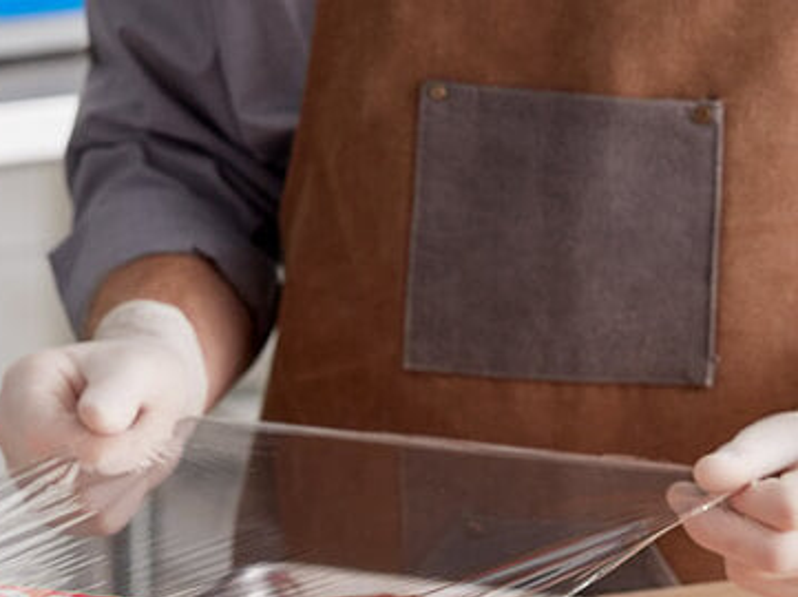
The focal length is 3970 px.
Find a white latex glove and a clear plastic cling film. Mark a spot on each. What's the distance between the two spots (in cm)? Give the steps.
White latex glove: at (107, 405), depth ≈ 180.8 cm
Clear plastic cling film: at (239, 551), depth ≈ 169.4 cm
Offset in the image plane ≈ 9.0 cm
Depth offset = 180.8 - 169.4 = 11.4 cm
Distance = √(offset in the image plane² + depth offset²) = √(9.0² + 11.4²) = 14.5 cm
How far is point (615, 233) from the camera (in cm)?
210.8
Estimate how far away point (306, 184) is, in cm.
219.4
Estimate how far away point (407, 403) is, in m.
2.182
